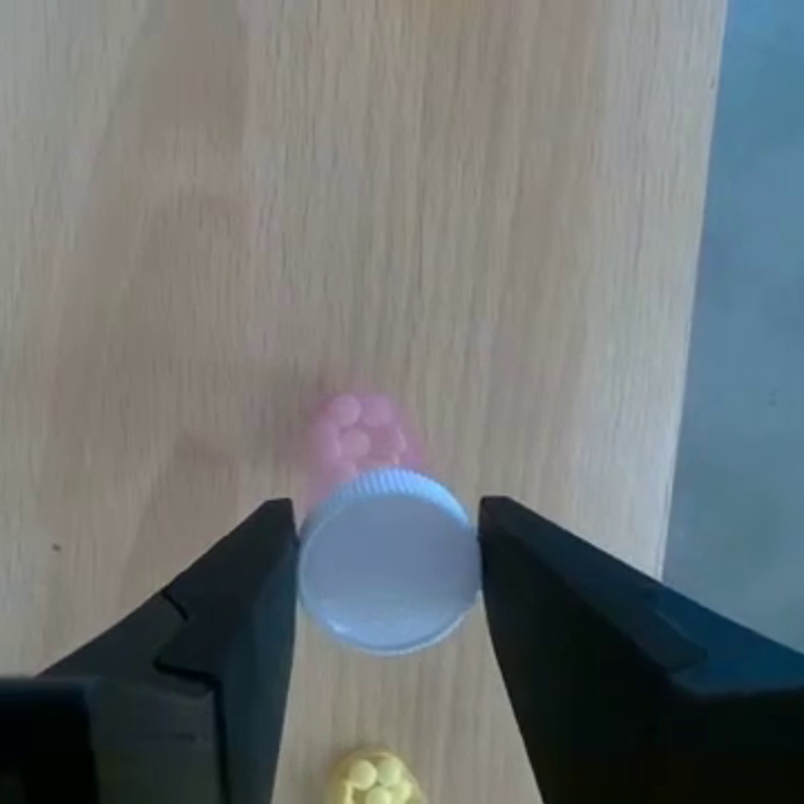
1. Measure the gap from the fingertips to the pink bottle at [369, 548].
0.4 inches from the fingertips.
